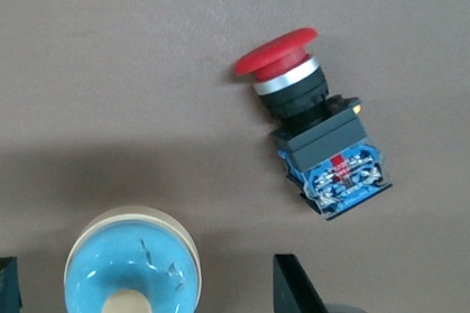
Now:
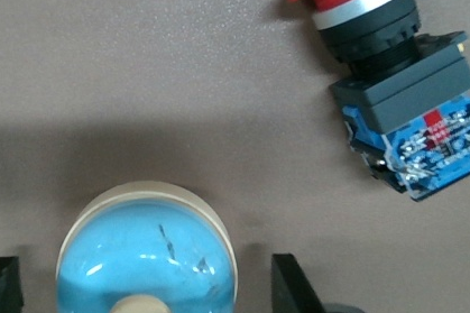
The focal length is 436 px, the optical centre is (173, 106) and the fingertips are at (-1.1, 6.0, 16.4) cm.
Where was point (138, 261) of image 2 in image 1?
[125, 265]
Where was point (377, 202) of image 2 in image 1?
[306, 220]
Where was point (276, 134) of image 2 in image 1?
[231, 169]
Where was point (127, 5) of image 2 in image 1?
[117, 72]
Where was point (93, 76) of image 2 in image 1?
[92, 126]
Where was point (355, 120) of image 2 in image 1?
[286, 160]
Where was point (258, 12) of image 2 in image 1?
[216, 78]
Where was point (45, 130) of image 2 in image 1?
[57, 159]
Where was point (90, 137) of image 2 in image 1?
[91, 167]
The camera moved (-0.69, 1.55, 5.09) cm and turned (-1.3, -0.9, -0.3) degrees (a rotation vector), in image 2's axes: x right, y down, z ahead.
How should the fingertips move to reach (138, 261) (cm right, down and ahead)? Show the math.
Same point in image 1: (125, 265)
Lens distortion: small
Corrected for the turn = (125, 265) rotated by (1.3, 0.9, 0.3) degrees = (131, 253)
Disparity in y = 253 - 261 = -8 px, too small to triangulate
Depth by eye ≈ 12.7 cm
Right of the camera = (x - centre x) · depth / focal length = (138 - 173) · 12.7 / 436 = -1.0 cm
Down from the camera = (y - centre y) · depth / focal length = (261 - 106) · 12.7 / 436 = 4.5 cm
Offset = (right, down, depth) - fingertips = (-1.0, 4.5, 12.7) - (-1.1, 6.0, 16.4) = (0.1, -1.5, -3.7) cm
Between the fingers? no
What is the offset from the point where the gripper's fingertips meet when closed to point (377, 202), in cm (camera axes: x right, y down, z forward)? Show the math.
Same point in image 1: (306, 220)
Lens distortion: small
Corrected for the turn = (306, 220) rotated by (1.3, 0.9, 0.3) degrees = (312, 211)
Disparity in x = 312 - 377 = -65 px
Pixels from centre = 312 - 173 = 139 px
Depth = (focal length · move right - pixels from centre · move ahead) / disparity = (436 · (-0.69) - 139 · 5.09) / (-65) = (-300.84 - 707.51) / (-65) = -1008.35 / (-65) = 15.5 cm
Right of the camera = (x - centre x) · depth / focal length = (377 - 173) · 15.5 / 436 = 7.3 cm
Down from the camera = (y - centre y) · depth / focal length = (202 - 106) · 15.5 / 436 = 3.4 cm
Offset = (right, down, depth) - fingertips = (7.3, 3.4, 15.5) - (-1.1, 6.0, 16.4) = (8.4, -2.6, -0.9) cm
Between the fingers? no
